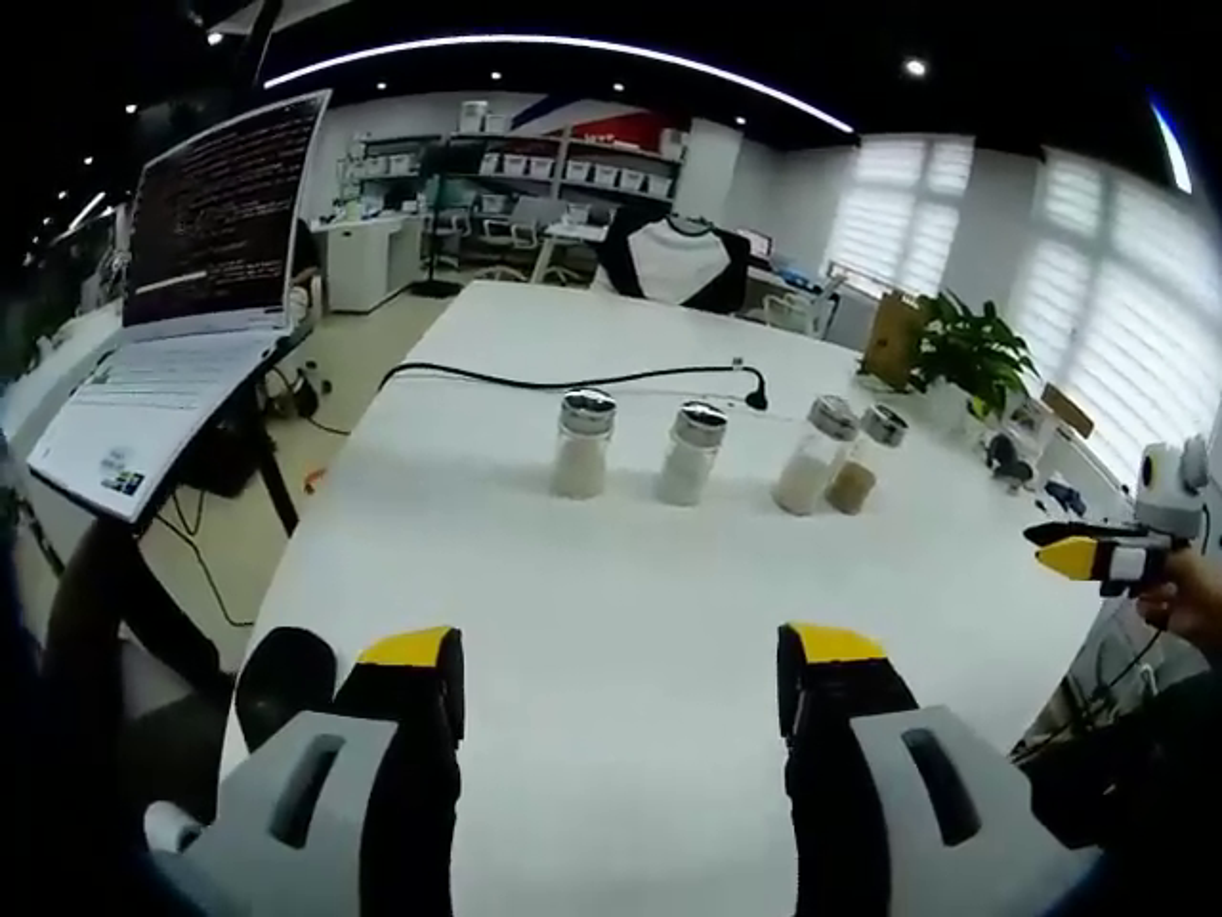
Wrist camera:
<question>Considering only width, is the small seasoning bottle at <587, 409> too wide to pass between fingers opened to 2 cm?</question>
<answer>yep</answer>
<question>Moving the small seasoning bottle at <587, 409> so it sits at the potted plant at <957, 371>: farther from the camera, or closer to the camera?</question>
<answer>farther</answer>
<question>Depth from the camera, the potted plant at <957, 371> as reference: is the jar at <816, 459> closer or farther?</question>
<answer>closer</answer>
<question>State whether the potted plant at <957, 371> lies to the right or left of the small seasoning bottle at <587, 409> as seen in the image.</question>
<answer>right</answer>
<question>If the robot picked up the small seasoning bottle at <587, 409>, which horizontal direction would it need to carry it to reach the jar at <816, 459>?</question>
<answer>right</answer>
